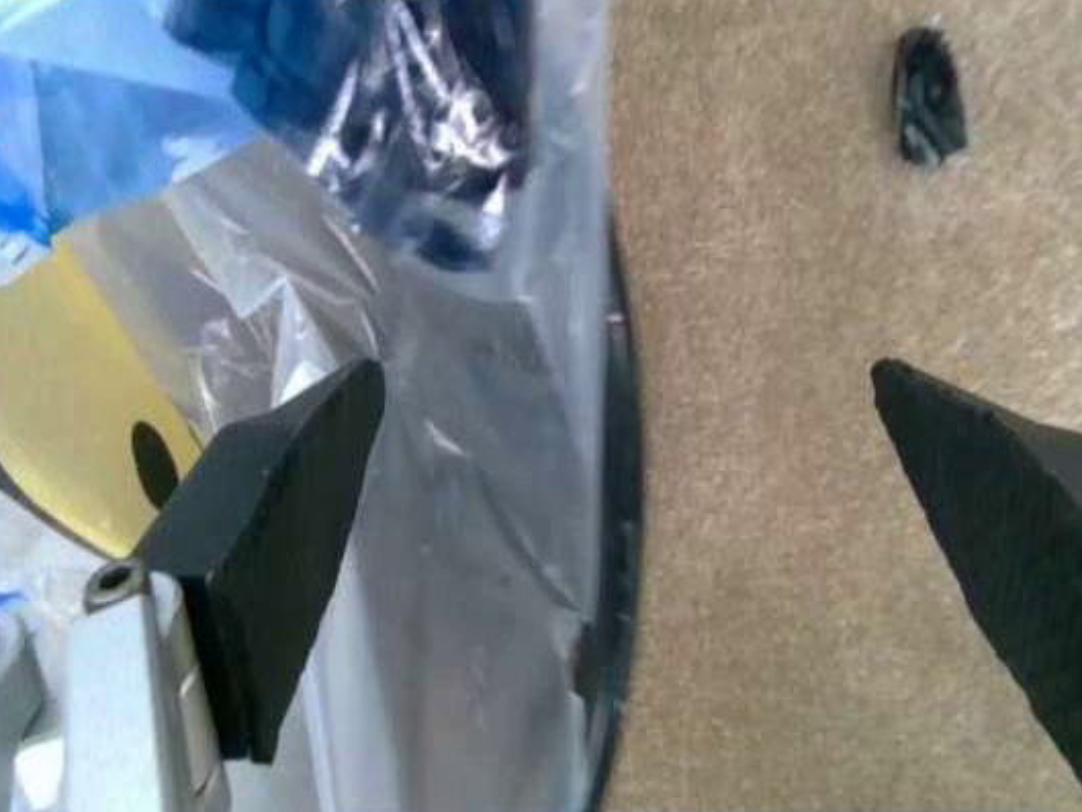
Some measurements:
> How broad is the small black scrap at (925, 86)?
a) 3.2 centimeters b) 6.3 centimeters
a)
